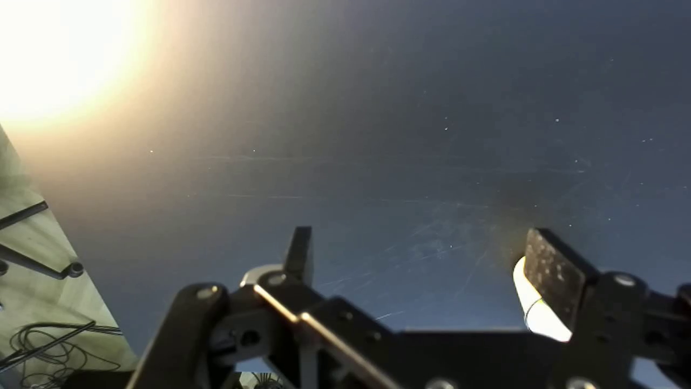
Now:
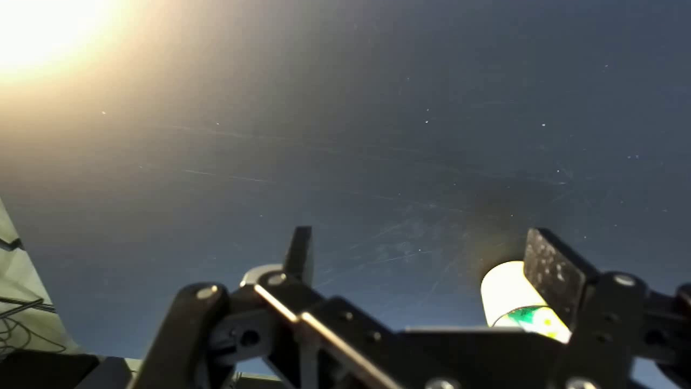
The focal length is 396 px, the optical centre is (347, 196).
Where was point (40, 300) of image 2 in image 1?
[92, 323]
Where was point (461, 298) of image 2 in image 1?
[495, 288]
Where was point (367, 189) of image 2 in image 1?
[395, 195]
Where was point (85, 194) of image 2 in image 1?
[139, 225]
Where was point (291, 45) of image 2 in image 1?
[314, 73]
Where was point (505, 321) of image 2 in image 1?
[538, 307]
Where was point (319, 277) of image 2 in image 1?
[358, 281]
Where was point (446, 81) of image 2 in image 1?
[460, 90]
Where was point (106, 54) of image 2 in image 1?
[149, 100]
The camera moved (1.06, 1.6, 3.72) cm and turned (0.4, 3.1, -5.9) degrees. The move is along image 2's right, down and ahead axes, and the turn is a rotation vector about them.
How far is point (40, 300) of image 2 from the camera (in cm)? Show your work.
Same point in image 1: (92, 323)
Lens distortion: small
With the camera's turn undone = (92, 323) rotated by (-0.4, -3.1, 5.9) degrees = (47, 302)
Disparity in x = 47 − 40 = 7 px, too small to triangulate
Depth ≈ 189.3 cm
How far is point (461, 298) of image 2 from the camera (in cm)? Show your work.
Same point in image 1: (495, 288)
Lens distortion: small
With the camera's turn undone = (495, 288) rotated by (-0.4, -3.1, 5.9) degrees = (461, 303)
Disparity in y = 303 − 298 = 5 px, too small to triangulate
Depth ≈ 55.4 cm
